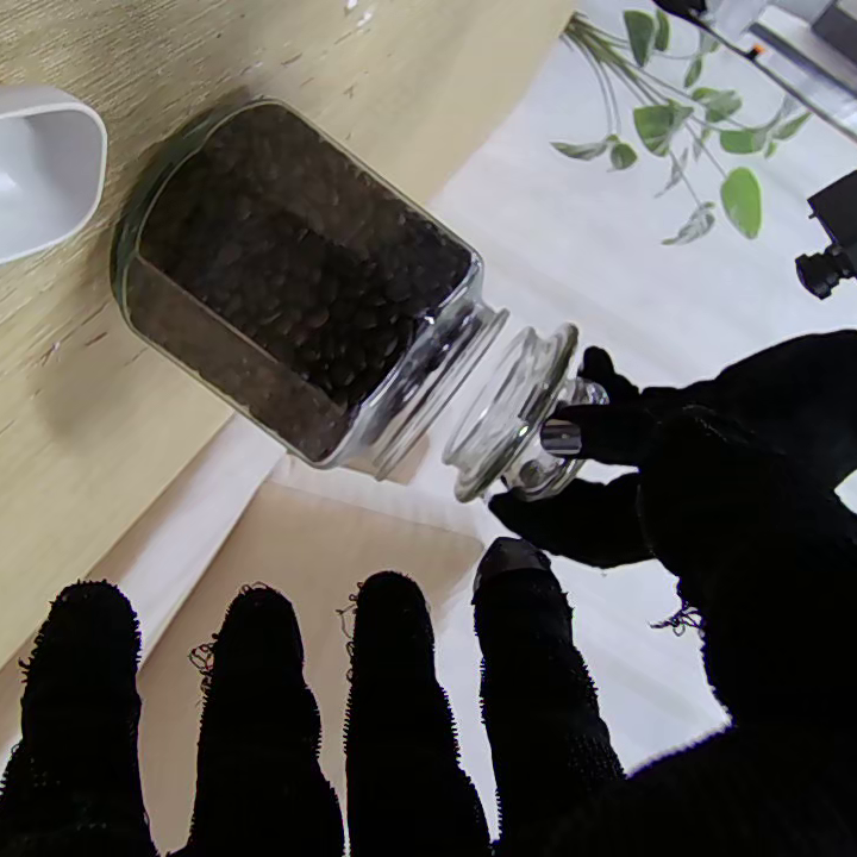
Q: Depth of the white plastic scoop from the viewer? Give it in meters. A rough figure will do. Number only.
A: 0.16
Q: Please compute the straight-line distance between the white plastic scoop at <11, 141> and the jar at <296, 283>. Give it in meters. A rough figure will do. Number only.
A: 0.10
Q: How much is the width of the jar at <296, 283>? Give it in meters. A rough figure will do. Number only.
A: 0.14
